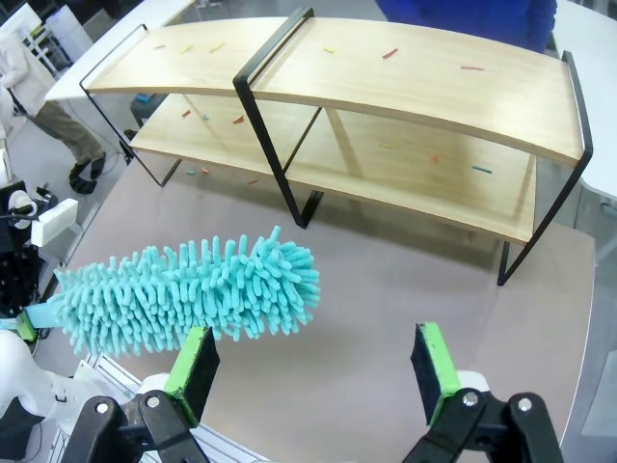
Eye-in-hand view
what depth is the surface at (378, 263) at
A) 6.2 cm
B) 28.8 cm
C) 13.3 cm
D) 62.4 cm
D
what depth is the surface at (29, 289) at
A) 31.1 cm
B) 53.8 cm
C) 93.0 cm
A
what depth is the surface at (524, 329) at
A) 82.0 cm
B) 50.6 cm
B
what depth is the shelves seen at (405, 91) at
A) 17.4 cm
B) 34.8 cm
B
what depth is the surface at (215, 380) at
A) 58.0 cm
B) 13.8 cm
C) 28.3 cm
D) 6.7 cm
A
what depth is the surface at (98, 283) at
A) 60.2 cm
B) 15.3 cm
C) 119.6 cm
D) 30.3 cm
D
